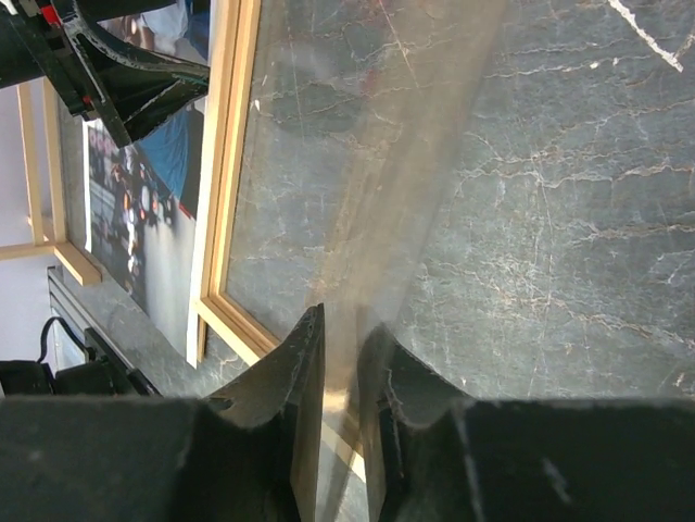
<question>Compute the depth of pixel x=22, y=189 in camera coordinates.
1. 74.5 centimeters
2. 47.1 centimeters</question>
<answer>1</answer>
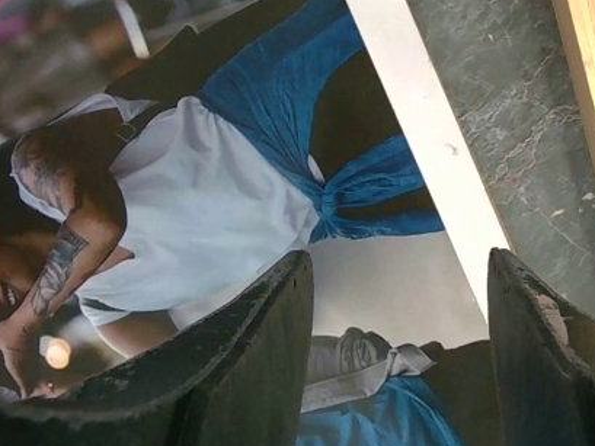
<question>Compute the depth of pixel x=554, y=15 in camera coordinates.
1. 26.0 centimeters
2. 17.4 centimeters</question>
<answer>2</answer>
